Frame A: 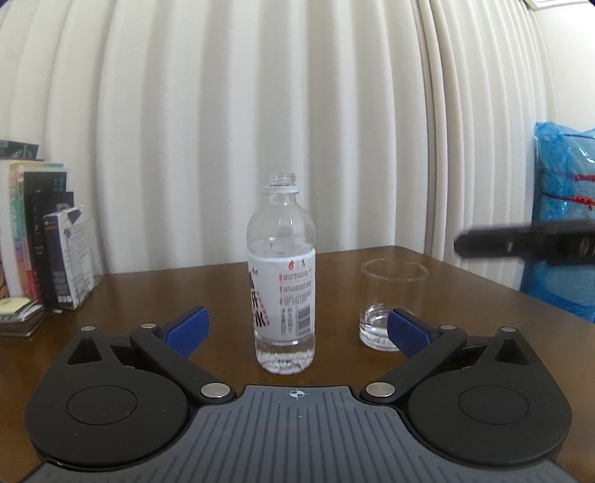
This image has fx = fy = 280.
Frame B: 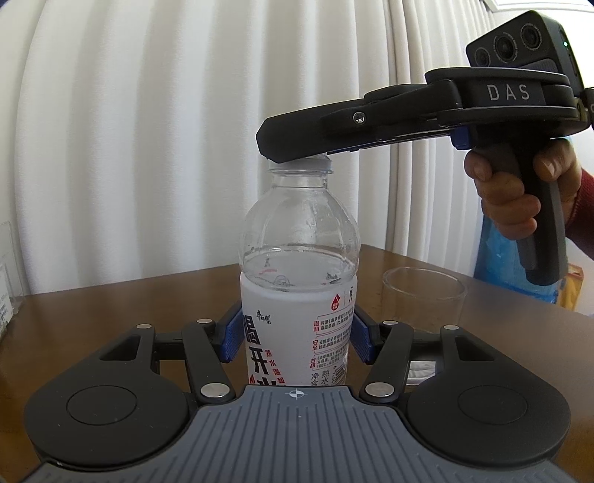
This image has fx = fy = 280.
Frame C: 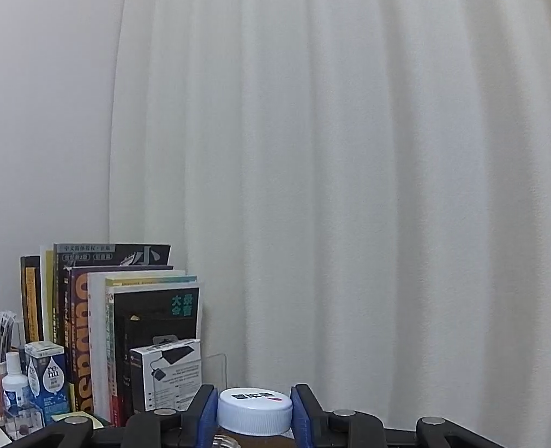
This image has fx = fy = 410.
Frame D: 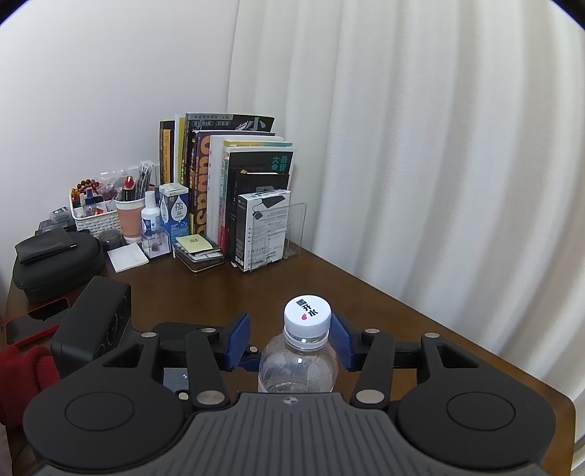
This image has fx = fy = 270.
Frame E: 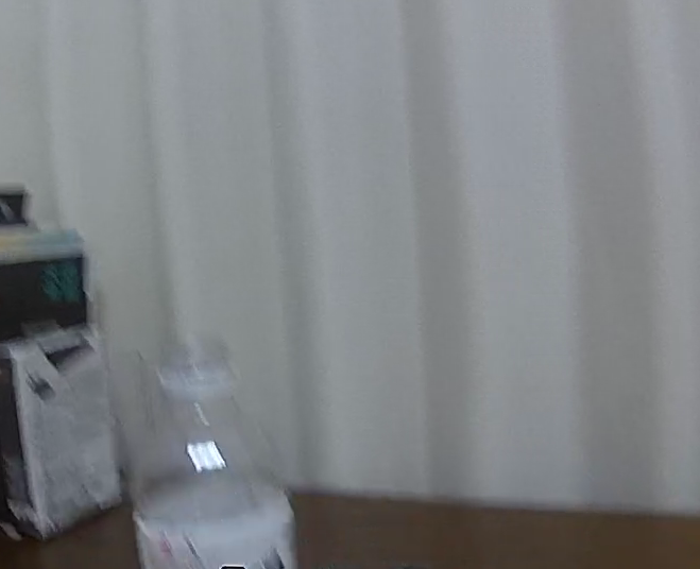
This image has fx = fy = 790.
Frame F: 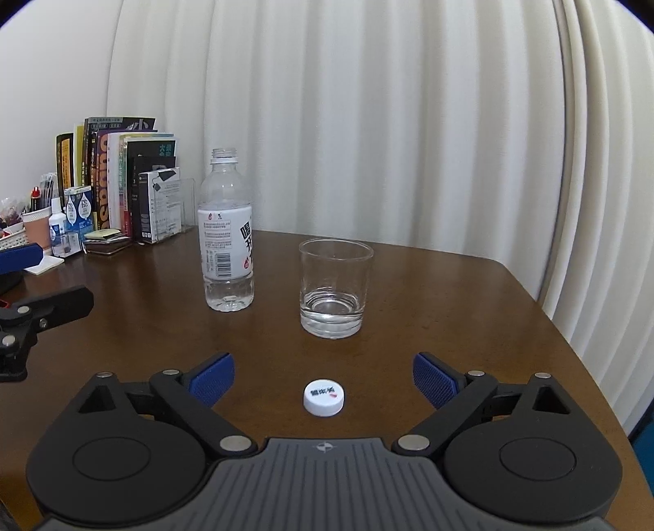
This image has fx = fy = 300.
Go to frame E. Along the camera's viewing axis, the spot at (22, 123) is 32.2 inches out.
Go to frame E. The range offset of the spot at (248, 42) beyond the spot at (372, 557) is 7.2 inches.
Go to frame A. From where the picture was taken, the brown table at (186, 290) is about 17.4 inches away.
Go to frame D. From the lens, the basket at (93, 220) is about 20.9 inches away.
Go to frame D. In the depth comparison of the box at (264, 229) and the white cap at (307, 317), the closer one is the white cap.
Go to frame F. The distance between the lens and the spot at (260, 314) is 13.4 inches.
